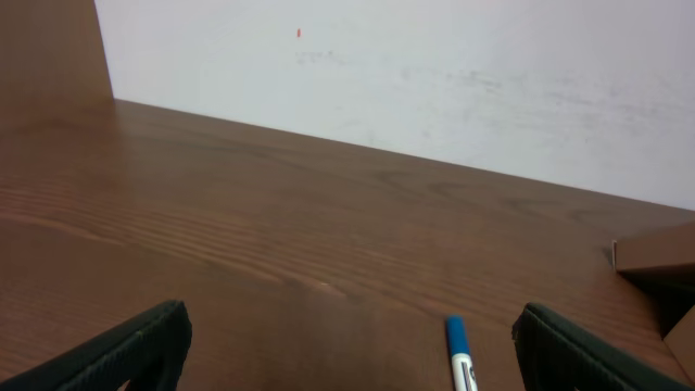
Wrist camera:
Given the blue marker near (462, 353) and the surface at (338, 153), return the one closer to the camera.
the blue marker near (462, 353)
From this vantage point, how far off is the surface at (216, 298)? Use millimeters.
303 millimeters
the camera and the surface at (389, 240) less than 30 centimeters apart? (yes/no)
no
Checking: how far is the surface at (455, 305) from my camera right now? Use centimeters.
33.1 centimeters
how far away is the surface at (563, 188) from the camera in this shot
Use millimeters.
594 millimeters
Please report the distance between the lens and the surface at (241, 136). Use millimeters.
606 millimeters
